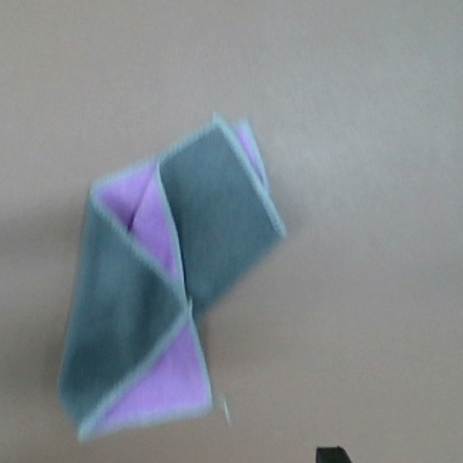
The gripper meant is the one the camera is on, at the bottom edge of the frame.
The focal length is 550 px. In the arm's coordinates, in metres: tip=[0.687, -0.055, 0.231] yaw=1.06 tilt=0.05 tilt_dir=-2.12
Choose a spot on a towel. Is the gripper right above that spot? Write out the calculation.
Towel: at (163, 282)
Spot straight below the gripper: (190, 302)
Offset right in the picture: about -0.020 m
Offset up in the picture: about 0.015 m
Picture right, in the arm's axes = (cos(yaw), sin(yaw)) = (cos(1.06), sin(1.06)) = (0.489, 0.872)
Picture up, in the arm's axes = (-sin(yaw), cos(yaw)) = (-0.872, 0.489)
Move = offset right * picture right + offset up * picture up = -0.020 * (0.489, 0.872) + 0.015 * (-0.872, 0.489) = (-0.023, -0.010) m
Goal = tip + move = (0.687, -0.055) + (-0.023, -0.010) = (0.664, -0.065) m
Distance to move = sqrt((-0.023)^2 + (-0.010)^2) = 0.025 m
Lined up (within 0.02 m)? 0.025 >= 0.02, so no
